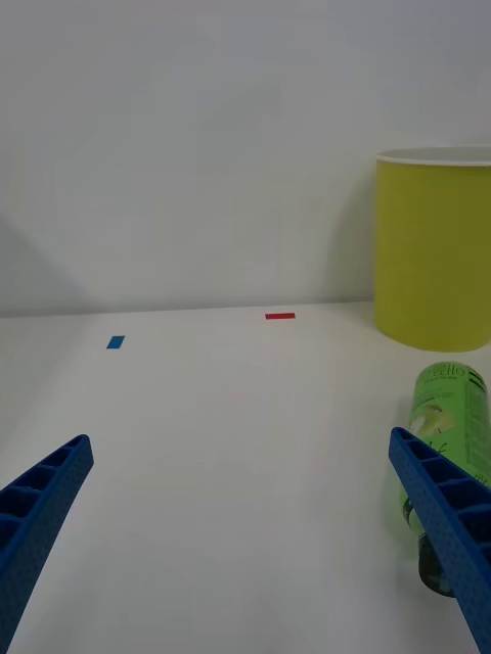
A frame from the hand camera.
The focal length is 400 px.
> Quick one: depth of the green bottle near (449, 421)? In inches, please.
Along the camera's viewing axis, the green bottle near (449, 421) is 12.3 inches out.
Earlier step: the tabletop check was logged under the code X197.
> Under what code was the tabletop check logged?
The tabletop check was logged under the code X197.
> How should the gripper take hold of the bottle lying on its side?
Grip it gently around its middle.
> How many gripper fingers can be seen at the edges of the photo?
There are two gripper fingers in view.
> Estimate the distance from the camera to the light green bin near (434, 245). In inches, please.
The range from the camera to the light green bin near (434, 245) is 18.0 inches.
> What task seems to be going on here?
The gripper seems to be getting ready to pick up the bottle, perhaps to put it in the yellow container.
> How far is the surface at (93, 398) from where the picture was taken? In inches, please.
The surface at (93, 398) is at a depth of 18.3 inches.
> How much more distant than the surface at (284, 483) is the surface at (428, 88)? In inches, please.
Along the optical axis, the surface at (428, 88) is offset behind the surface at (284, 483) by 7.0 inches.
